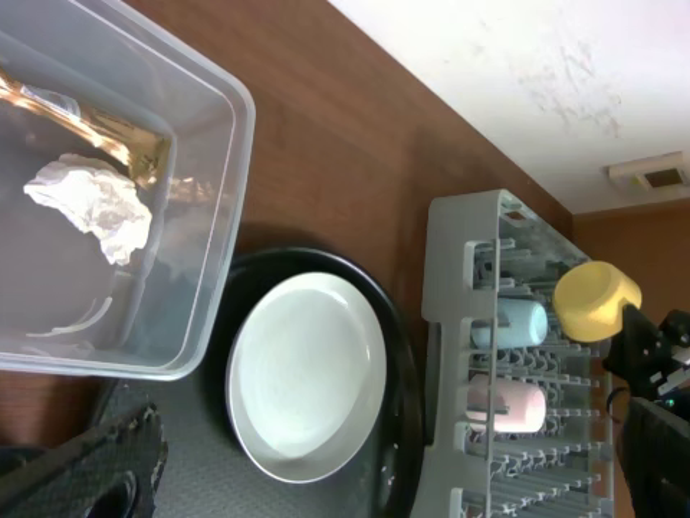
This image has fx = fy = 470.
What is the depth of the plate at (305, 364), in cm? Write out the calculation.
Real span ≈ 18.6 cm
Edges: (293, 482), (319, 274)
Apparent span = √((319 - 293)² + (482 - 274)²) = 210 px
Distance from the camera = focal length · real span / apparent span = 470 · 18.6 / 210 = 41.6 cm
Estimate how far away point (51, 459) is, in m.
0.069
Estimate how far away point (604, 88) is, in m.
0.644
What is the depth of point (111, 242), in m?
0.304
